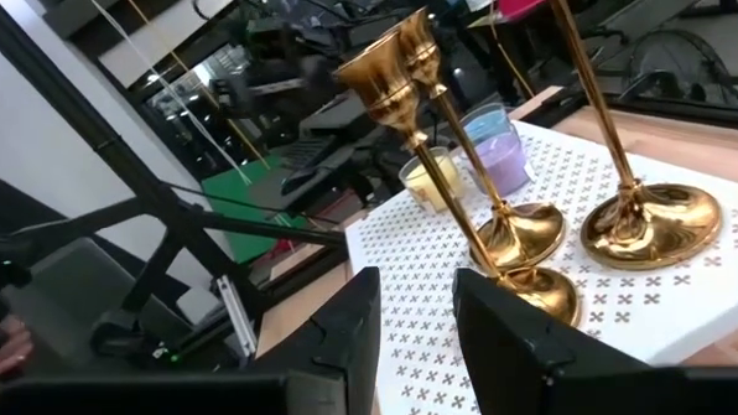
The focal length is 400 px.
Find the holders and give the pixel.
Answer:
(515, 228)

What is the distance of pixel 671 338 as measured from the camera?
0.162 m

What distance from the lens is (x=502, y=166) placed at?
31.7 cm

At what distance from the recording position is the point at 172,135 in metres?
3.707

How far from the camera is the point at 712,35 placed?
2.451m

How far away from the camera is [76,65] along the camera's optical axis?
11.433 ft

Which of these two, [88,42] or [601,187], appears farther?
[88,42]

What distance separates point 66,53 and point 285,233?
386.5 centimetres

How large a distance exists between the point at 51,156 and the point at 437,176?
11.812ft

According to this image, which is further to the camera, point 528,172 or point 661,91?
point 661,91

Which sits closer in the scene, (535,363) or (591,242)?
(535,363)

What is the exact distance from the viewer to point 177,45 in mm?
3674

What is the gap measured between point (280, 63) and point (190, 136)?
3555 mm

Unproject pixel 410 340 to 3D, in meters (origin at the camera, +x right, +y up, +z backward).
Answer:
(0.027, -0.084, -0.254)

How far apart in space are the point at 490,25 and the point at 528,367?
275.8 cm

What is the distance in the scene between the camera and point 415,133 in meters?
0.175

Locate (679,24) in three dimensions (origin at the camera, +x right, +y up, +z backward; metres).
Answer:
(2.278, 1.347, -2.864)

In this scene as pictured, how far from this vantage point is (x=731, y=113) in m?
0.459
